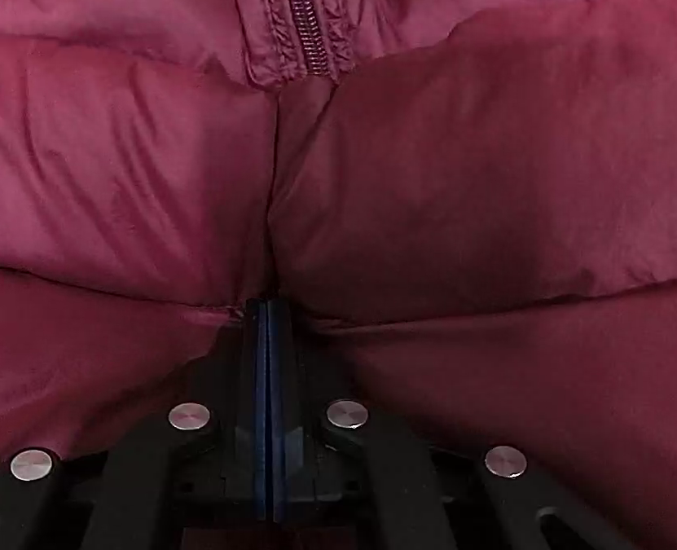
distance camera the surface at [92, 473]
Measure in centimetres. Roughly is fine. 7 cm
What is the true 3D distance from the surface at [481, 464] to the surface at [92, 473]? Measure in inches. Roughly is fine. 2 in
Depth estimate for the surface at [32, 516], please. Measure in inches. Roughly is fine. 2 in
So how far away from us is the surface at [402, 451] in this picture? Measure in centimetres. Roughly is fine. 7 cm
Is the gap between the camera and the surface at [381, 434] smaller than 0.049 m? no
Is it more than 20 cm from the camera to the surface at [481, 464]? no
